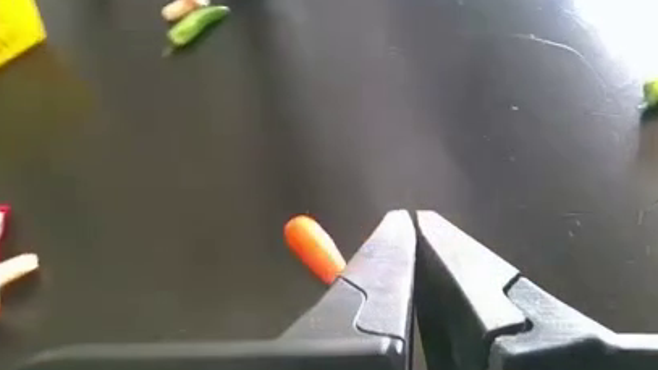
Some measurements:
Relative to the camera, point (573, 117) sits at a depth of 27.7 cm.
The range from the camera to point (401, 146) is 28.5 cm.
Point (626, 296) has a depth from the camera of 20.8 cm.
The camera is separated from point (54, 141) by 34.1 cm.
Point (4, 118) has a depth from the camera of 36.7 cm.
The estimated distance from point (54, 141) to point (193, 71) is 9.7 cm.
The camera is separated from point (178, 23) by 39.3 cm.
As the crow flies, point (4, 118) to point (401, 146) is 27.2 cm.
